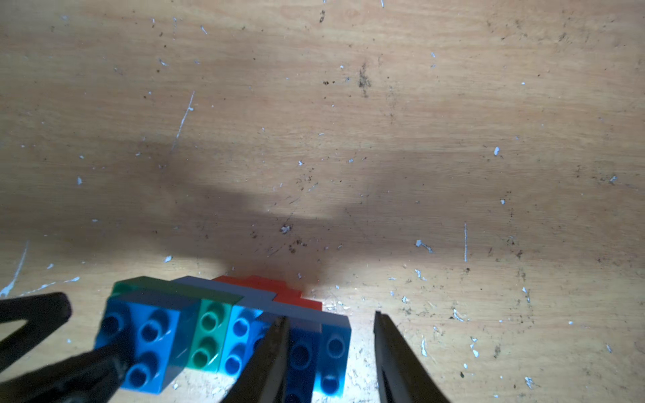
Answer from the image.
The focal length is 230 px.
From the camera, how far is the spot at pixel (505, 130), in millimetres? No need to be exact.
About 207 mm

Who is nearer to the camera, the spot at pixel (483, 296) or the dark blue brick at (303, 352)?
The dark blue brick at (303, 352)

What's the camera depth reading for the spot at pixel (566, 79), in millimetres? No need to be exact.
About 217 mm

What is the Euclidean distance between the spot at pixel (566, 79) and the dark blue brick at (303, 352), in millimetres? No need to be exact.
About 319 mm

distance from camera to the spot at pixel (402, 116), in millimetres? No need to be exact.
About 207 mm

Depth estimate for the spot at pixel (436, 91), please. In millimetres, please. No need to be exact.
About 212 mm

